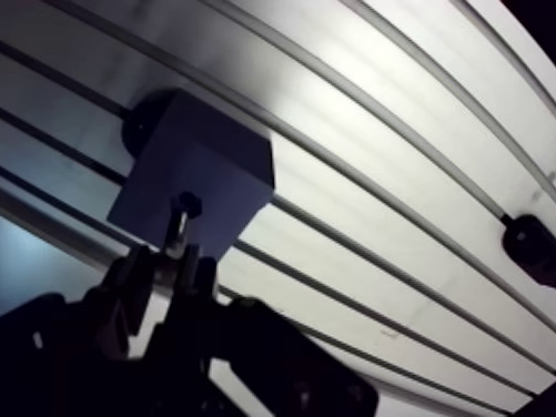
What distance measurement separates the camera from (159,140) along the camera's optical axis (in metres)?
0.220

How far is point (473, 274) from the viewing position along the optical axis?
14.60 inches

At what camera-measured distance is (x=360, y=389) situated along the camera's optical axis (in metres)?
0.094

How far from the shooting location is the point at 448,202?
0.330 meters

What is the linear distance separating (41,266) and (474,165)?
376 mm

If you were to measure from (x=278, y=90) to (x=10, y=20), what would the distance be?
0.200m

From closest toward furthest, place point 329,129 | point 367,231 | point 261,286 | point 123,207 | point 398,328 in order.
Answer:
point 123,207 < point 329,129 < point 367,231 < point 261,286 < point 398,328

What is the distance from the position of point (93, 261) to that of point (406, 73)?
0.288m

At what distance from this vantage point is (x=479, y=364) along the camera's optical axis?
0.447 meters

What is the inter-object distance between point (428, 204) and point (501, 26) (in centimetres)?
15.3

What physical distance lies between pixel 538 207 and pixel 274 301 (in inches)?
10.20

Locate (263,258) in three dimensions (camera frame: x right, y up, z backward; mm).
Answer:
(-12, -42, -355)

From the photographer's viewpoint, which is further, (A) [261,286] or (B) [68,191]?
(A) [261,286]

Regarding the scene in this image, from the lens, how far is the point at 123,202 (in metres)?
0.238

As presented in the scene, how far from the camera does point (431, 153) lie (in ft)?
1.037

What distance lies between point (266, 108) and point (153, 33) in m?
0.092

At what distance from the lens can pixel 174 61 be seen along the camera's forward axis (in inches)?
10.72

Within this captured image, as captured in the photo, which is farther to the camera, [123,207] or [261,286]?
[261,286]

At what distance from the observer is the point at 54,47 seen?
25.1 centimetres

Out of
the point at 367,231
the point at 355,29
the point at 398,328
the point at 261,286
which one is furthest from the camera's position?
the point at 398,328

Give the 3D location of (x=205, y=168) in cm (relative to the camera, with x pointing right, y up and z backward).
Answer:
(-3.9, 2.2, -23.1)

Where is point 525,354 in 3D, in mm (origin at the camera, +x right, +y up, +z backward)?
(322, -182, -456)

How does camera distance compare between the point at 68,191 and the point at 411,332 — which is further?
the point at 411,332
